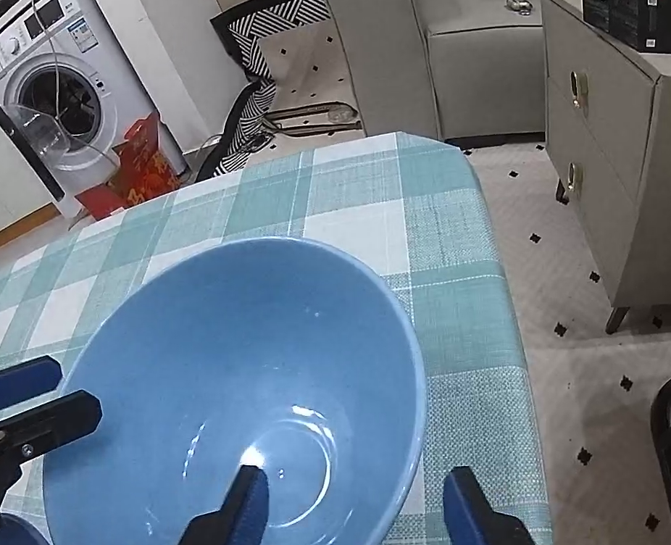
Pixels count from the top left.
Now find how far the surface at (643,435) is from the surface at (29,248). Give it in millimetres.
Around 2202 mm.
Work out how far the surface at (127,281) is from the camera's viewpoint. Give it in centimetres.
Around 37.4 cm.
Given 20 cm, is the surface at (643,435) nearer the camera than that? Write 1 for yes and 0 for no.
0
